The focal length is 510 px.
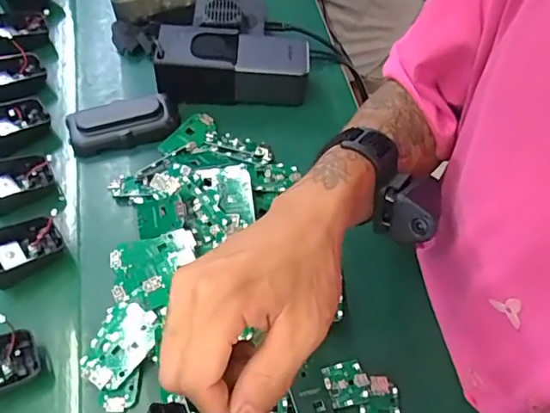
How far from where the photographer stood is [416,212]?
320 mm

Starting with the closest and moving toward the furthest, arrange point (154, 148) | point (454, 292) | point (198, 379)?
point (198, 379), point (454, 292), point (154, 148)

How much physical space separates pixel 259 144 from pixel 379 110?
0.16m

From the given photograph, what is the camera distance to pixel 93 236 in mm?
467

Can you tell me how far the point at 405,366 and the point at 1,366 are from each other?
318mm

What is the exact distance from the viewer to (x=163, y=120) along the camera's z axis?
511mm

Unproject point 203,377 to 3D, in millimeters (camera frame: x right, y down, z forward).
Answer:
(-32, 77, 229)

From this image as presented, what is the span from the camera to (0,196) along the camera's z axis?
464mm

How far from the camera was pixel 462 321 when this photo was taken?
36.0 centimetres

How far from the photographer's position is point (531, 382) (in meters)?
0.30

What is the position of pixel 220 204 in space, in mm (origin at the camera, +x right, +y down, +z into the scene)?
(-49, -2, 453)

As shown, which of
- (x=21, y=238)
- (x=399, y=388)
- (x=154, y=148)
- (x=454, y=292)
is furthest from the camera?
(x=154, y=148)

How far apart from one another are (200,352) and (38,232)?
29.4 centimetres

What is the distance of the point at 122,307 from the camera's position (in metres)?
0.41

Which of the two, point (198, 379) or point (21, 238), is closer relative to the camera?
point (198, 379)

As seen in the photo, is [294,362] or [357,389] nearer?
[294,362]

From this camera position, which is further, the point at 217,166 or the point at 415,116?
the point at 217,166

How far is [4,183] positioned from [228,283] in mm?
335

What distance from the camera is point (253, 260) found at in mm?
243

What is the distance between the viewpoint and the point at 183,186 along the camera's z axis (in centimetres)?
44.2

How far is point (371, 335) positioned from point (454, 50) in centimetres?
22.4

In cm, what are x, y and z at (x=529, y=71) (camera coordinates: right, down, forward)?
(13.5, -7.1, 26.9)

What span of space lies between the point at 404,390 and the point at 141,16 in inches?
18.92
